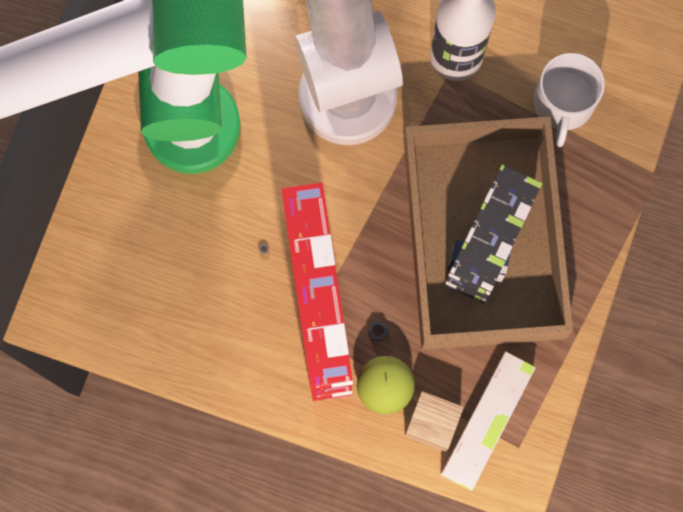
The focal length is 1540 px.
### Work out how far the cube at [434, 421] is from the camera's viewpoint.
6.7 ft

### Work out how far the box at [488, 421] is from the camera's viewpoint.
6.8 ft

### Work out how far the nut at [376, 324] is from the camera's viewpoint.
7.0 ft

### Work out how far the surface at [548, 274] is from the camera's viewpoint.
7.0 ft

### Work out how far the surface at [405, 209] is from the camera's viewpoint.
7.1 ft

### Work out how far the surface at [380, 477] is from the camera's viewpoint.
9.0 ft

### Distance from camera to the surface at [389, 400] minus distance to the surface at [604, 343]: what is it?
-2.5 ft

